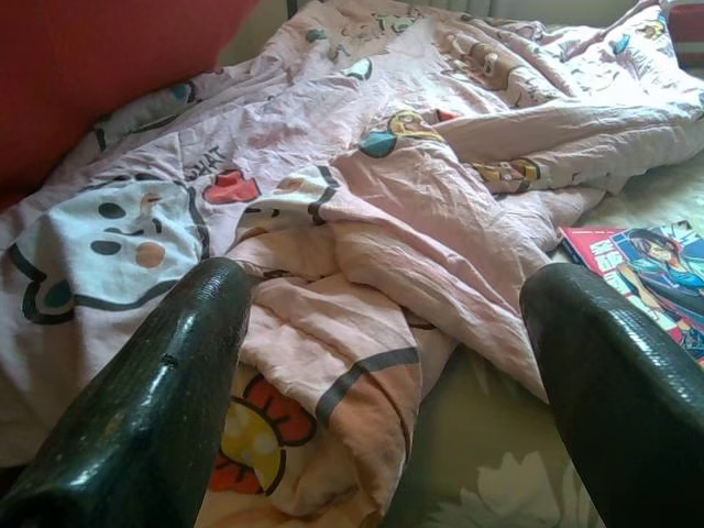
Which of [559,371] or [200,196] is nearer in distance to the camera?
[559,371]

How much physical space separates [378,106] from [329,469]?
0.582 meters

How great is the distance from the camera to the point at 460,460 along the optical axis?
0.991 feet

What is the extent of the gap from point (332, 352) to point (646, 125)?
51.0 cm

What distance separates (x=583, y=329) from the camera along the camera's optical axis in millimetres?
76

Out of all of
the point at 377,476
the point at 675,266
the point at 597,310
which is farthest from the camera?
the point at 675,266

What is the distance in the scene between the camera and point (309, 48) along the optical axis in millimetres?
854

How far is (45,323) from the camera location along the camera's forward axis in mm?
345

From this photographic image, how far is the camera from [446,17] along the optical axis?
4.004 feet

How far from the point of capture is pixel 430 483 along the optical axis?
30.2 cm

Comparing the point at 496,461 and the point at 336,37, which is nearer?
the point at 496,461

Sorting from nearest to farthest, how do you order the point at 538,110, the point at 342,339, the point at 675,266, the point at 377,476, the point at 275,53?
1. the point at 377,476
2. the point at 342,339
3. the point at 675,266
4. the point at 538,110
5. the point at 275,53

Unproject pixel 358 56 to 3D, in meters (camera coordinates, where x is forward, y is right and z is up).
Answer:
(0.908, 0.007, 0.431)

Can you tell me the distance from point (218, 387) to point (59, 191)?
52.4 cm

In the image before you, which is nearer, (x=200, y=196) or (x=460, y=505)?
(x=460, y=505)

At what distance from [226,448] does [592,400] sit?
0.292 metres

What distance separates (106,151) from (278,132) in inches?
9.59

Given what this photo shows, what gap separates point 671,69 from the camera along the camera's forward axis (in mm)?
823

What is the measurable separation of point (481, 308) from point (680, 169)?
0.500 m

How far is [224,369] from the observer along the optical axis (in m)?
0.083

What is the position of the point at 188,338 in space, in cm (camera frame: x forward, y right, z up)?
(6.8, -2.6, -1.1)

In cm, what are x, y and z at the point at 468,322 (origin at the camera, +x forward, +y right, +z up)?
(30.3, 7.8, -4.0)

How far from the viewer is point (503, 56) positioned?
0.855m
